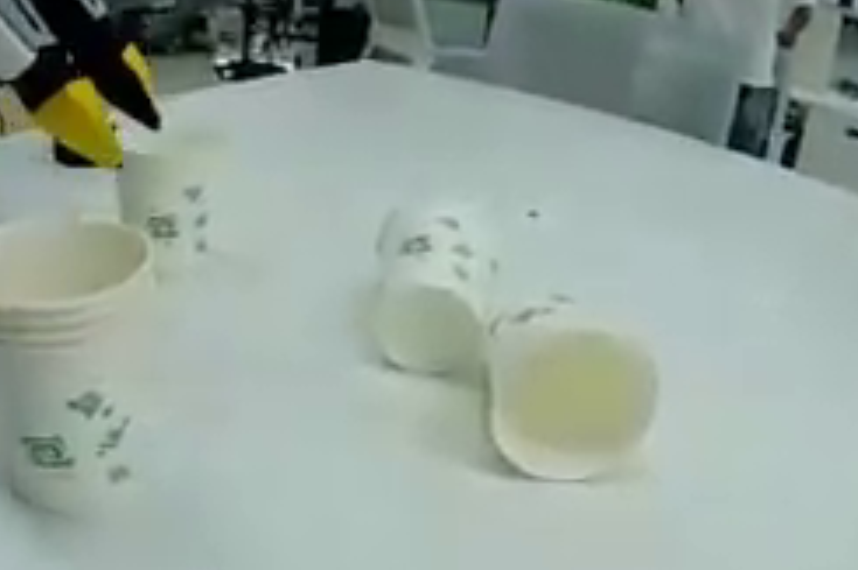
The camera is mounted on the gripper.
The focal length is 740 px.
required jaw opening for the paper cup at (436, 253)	2 inches
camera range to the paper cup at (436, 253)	15 inches
